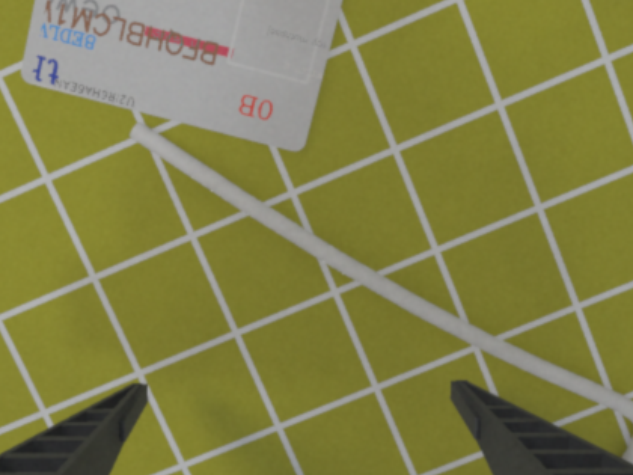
what depth is the card at (181, 23) at

14.6 centimetres.

Guess how far the surface at (514, 359) is from the lens.

16.4 centimetres.

what is distance of the surface at (3, 392) to the camera

16.4 centimetres.

Could you estimate how far the surface at (104, 242) is from the camera?

15.7 centimetres.

distance from camera to the surface at (261, 101)?

15.1 centimetres.

Is the surface at (495, 124) in excess of 20 centimetres from the lens?

No.

Give the 3D distance separating the surface at (495, 124) and the card at (181, 23).

9.6 centimetres.

Can you tell how far the surface at (207, 445) is from the camera?

17.0 centimetres.

